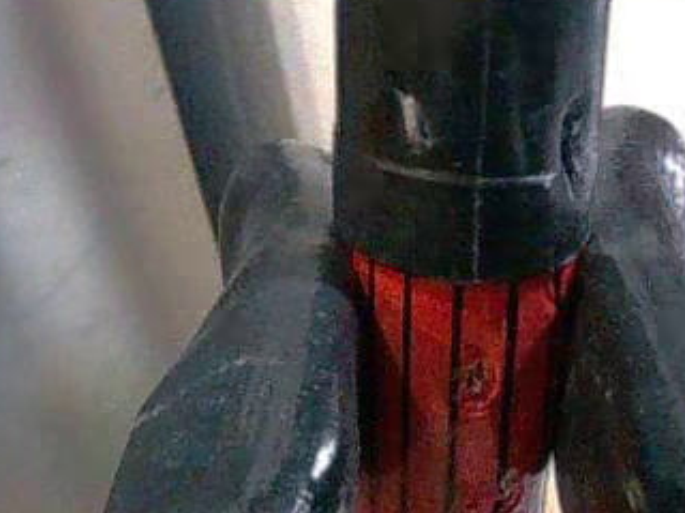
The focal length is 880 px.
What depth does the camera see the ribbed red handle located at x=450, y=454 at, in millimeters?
82 millimeters
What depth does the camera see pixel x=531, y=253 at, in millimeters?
71 millimeters
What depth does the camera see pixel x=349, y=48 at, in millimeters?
68 millimeters
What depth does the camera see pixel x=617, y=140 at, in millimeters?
88 millimeters
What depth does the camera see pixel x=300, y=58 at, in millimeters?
539 millimeters
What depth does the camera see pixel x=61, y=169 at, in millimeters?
432 millimeters
